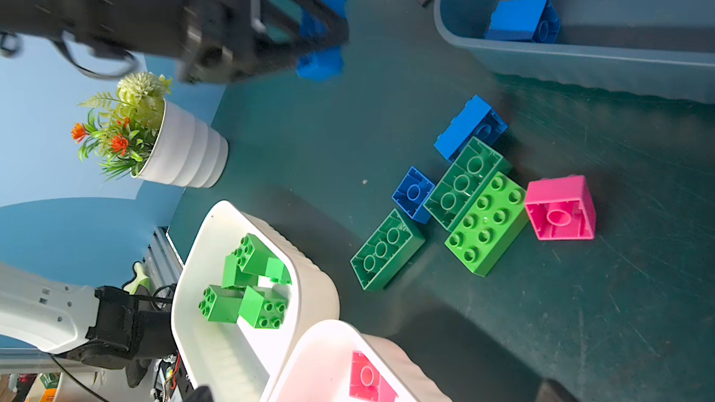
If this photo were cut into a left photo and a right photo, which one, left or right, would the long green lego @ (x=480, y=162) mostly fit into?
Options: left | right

right

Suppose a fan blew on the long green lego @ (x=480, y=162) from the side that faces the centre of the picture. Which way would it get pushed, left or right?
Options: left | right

right

